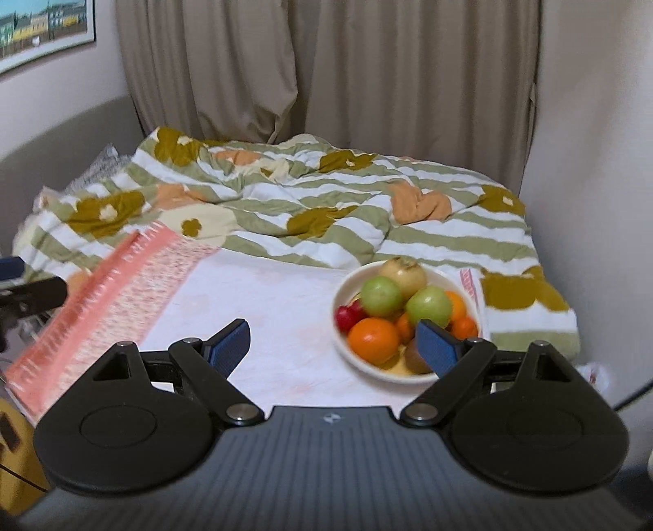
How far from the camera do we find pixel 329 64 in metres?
1.203

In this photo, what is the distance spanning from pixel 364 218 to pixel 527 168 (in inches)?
34.66

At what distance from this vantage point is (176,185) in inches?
39.91

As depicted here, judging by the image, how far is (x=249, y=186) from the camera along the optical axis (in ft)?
3.463

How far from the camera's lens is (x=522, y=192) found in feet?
3.907

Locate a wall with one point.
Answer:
(592, 184)

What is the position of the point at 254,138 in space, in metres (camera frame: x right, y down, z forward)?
(-0.386, -0.578, 1.454)

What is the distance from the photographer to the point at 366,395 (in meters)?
0.321

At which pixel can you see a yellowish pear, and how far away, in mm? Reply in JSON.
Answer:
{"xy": [404, 272], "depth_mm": 389}

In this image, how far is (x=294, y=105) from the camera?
1.377 metres

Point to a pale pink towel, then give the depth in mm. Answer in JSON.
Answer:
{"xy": [265, 311], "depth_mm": 422}

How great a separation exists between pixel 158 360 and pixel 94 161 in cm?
164.9

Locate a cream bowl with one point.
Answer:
[441,278]

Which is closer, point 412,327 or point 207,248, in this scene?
point 412,327

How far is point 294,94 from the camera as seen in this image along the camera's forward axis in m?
1.225

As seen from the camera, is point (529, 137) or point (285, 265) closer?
point (285, 265)

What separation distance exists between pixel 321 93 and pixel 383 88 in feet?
0.943

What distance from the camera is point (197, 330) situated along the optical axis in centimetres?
39.0

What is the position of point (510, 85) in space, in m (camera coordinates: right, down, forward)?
(0.808, -0.748, 1.046)

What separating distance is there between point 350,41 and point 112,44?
1369 mm

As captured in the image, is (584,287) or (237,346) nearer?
(237,346)
